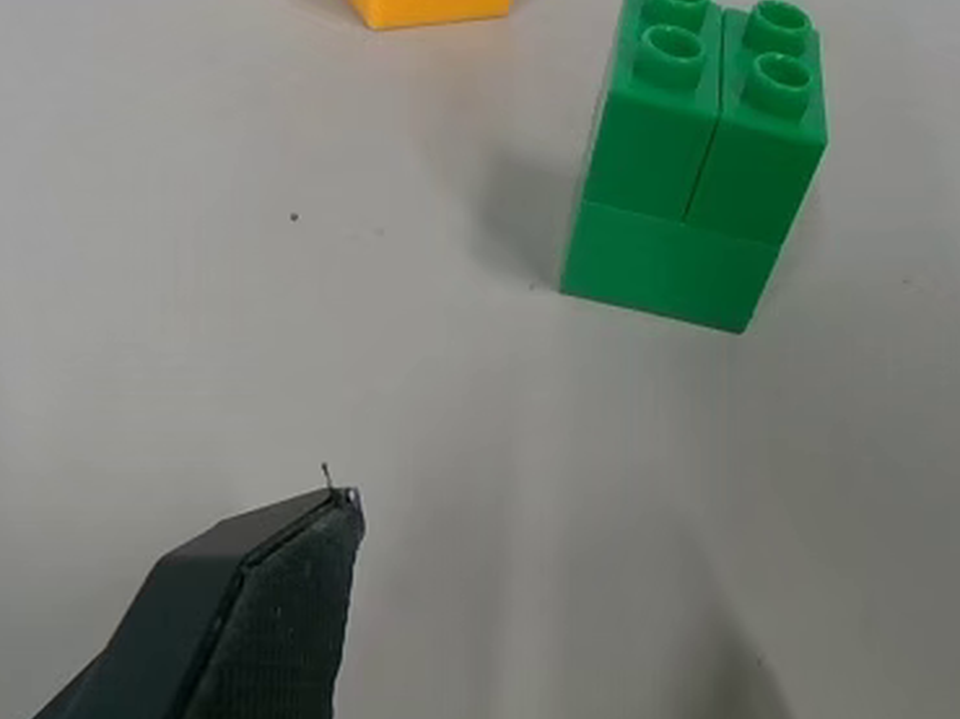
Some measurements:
The green cube near column 766, row 149 width? Use a full sentence.

A grasp on the green cube near column 766, row 149 requires a jaw opening of about 1.5 centimeters.

What distance is the green cube near column 766, row 149 from the camera at? Use a full sentence.

The green cube near column 766, row 149 is at a depth of 13.8 centimeters.

